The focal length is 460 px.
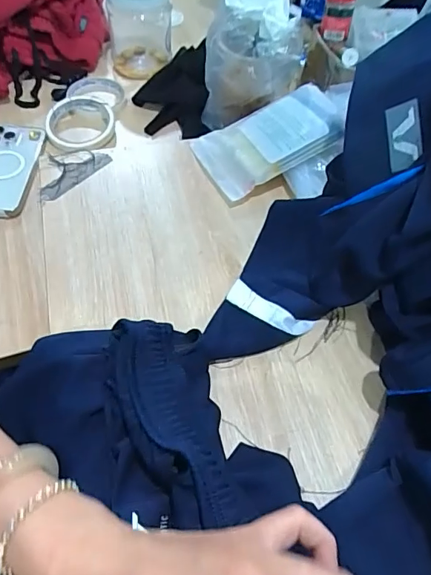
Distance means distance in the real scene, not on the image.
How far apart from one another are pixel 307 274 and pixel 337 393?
0.112 meters

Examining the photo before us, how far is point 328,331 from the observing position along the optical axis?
455mm

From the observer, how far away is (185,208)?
53.1 centimetres

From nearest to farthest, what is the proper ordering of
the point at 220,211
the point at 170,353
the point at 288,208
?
the point at 170,353 → the point at 288,208 → the point at 220,211

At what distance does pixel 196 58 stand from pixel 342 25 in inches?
8.18

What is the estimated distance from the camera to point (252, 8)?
0.512m

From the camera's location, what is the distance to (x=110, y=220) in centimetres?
50.6

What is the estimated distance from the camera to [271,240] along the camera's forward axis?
470 millimetres

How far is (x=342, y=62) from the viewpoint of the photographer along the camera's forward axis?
612mm

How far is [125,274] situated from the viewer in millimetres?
470

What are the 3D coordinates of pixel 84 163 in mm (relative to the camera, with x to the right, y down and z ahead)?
(-159, -149, 553)

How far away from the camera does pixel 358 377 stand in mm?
434

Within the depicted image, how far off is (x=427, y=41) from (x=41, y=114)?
0.505 meters

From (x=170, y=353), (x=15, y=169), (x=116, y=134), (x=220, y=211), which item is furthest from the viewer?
(x=116, y=134)

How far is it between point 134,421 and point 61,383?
80 mm

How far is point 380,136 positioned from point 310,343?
198 millimetres

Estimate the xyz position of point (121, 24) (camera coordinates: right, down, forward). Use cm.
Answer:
(-14.5, -40.2, 70.5)

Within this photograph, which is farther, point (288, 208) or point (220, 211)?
point (220, 211)

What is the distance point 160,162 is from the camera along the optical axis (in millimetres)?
567

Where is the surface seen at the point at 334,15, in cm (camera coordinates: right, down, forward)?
(16.1, -37.0, 63.7)

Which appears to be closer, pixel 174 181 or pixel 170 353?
pixel 170 353

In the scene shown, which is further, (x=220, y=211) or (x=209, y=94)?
(x=209, y=94)

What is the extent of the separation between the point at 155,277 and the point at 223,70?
27.4cm
